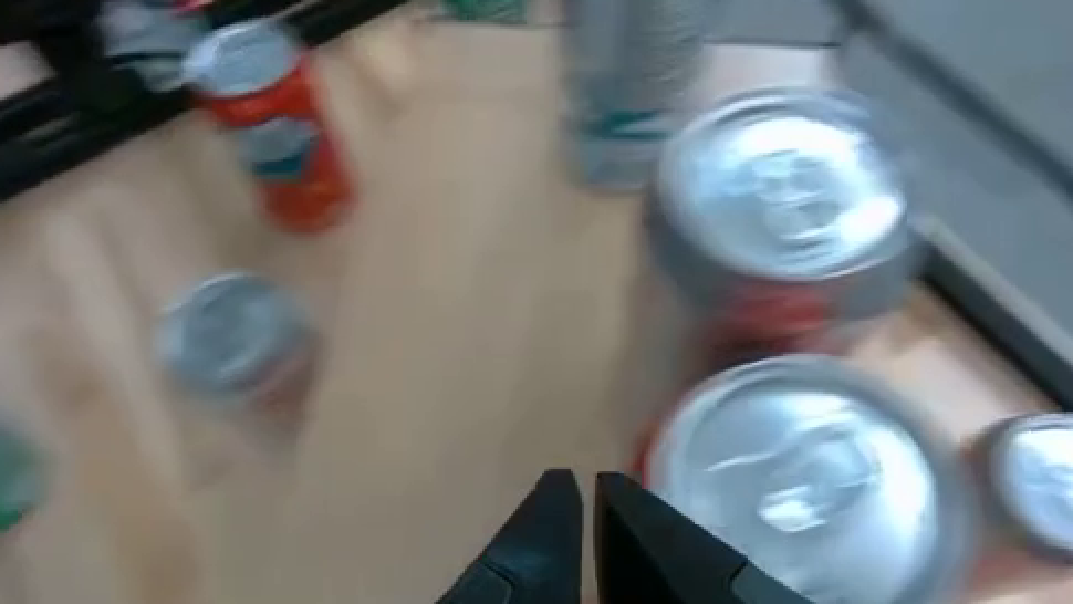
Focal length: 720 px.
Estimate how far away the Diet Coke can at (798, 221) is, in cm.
15.3
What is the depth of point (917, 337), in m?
0.43
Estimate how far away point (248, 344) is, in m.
0.32
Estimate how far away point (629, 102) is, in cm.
25.6
